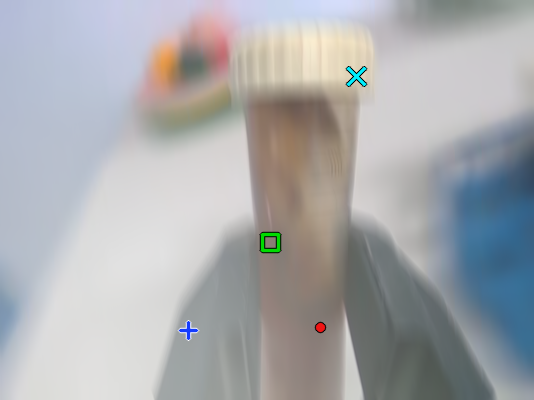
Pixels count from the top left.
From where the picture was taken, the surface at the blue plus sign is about 61 mm away.
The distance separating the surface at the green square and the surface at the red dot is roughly 25 mm.
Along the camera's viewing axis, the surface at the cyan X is 66 mm out.
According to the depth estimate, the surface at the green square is 78 mm from the camera.
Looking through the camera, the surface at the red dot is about 82 mm away.
